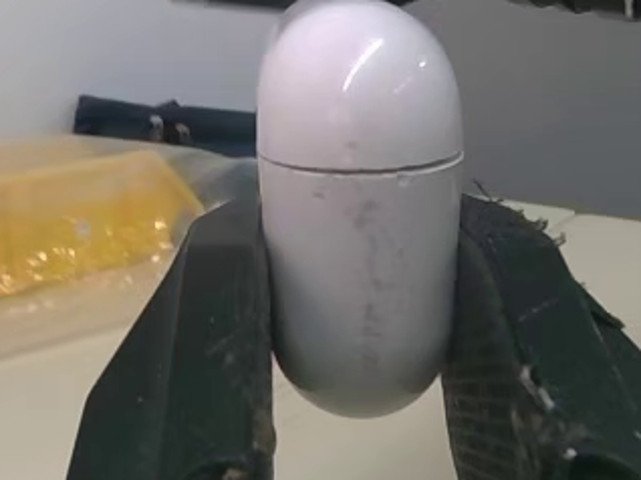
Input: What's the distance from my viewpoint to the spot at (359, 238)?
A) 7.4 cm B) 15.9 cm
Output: A) 7.4 cm
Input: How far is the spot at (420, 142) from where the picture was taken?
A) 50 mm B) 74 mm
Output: B) 74 mm
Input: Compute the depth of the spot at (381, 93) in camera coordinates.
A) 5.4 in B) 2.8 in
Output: B) 2.8 in
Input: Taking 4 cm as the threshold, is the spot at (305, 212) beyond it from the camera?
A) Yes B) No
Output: A) Yes
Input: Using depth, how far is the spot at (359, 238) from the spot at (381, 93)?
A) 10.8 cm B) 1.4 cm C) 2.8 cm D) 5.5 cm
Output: B) 1.4 cm
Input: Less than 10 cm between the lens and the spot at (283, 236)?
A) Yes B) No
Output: A) Yes
